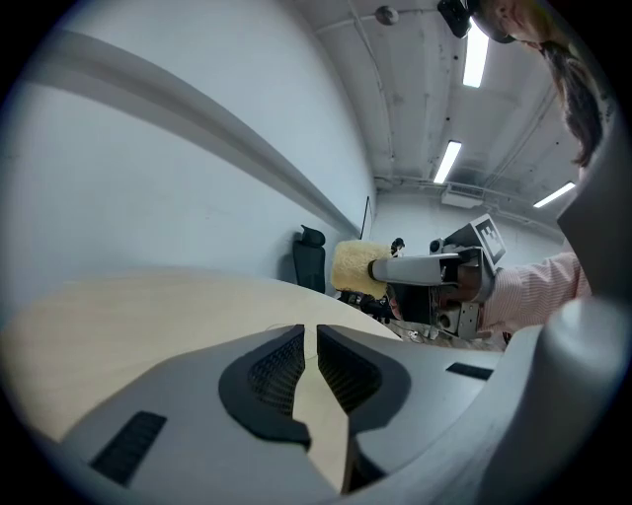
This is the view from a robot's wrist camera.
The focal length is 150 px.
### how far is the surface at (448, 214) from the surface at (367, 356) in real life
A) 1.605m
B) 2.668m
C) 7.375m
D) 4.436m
D

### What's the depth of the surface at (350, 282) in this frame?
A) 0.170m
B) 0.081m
A

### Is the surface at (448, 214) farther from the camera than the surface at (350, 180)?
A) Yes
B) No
A

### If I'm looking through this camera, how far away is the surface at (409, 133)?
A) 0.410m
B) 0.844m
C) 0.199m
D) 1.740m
D

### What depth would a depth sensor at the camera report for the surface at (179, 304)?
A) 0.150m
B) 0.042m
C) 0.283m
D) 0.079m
C

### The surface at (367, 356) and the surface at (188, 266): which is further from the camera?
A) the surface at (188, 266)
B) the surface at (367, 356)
A

